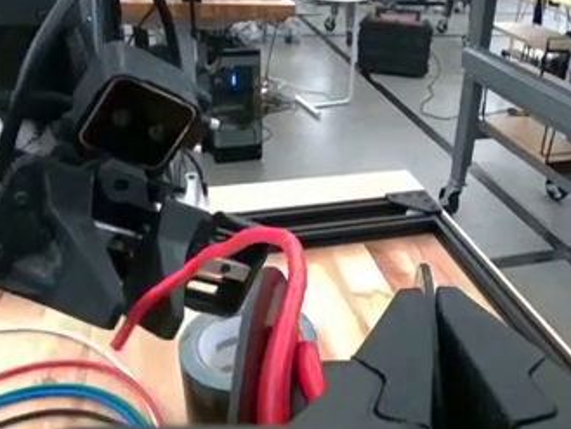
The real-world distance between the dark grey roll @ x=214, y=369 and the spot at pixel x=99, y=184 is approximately twenty centimetres.
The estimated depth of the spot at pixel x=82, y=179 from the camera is twenty-six centimetres.
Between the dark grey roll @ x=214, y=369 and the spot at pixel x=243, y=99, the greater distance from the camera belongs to the spot at pixel x=243, y=99.
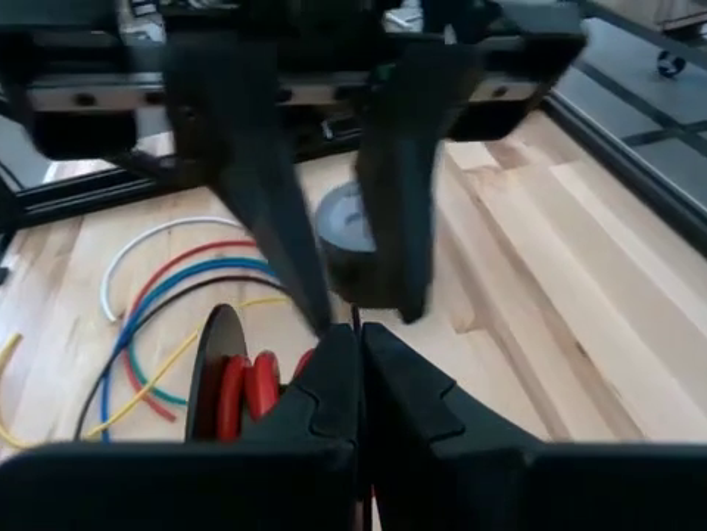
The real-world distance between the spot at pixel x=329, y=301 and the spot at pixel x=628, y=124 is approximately two hundred twenty-two centimetres.
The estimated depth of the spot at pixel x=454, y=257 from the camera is forty-eight centimetres.
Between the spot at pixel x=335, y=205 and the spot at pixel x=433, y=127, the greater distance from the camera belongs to the spot at pixel x=335, y=205.
